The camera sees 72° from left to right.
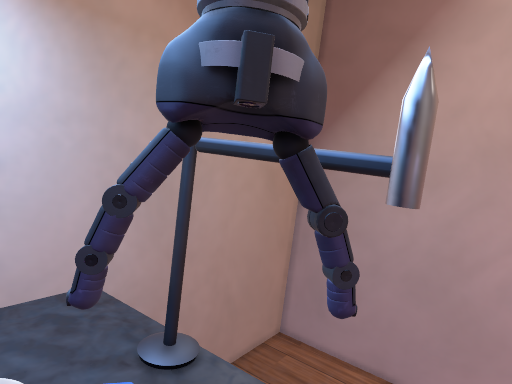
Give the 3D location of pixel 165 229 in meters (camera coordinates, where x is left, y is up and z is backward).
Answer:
(0.334, -0.138, -1.300)

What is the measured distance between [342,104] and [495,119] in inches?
28.27

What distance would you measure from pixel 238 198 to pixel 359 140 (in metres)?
0.76

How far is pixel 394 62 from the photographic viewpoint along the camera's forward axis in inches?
70.34

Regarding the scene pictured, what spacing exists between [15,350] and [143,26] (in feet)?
3.10

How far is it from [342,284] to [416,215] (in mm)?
1697

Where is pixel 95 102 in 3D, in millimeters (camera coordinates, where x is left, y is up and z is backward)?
(459, 256, -1008)

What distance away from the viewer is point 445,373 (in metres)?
1.67

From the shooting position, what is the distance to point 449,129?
164.8cm

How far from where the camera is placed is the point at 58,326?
58.6cm

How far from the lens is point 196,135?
18.7 cm

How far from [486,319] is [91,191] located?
170.2 centimetres

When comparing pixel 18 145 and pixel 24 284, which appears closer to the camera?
pixel 18 145

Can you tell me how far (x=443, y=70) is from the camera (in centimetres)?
166.0

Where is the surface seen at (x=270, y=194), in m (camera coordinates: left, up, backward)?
(-0.076, -0.013, -1.848)

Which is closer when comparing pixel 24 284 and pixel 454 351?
pixel 24 284

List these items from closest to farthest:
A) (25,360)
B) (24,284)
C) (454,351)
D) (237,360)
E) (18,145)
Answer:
(25,360) < (18,145) < (24,284) < (454,351) < (237,360)

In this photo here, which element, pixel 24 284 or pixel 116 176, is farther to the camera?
pixel 116 176

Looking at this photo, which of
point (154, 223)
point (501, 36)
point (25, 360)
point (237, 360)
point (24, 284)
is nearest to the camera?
point (25, 360)

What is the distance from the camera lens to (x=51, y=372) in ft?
1.55

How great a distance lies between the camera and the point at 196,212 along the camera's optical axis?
4.653 feet

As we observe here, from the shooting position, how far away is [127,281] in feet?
3.94

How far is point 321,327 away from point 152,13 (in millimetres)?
1774
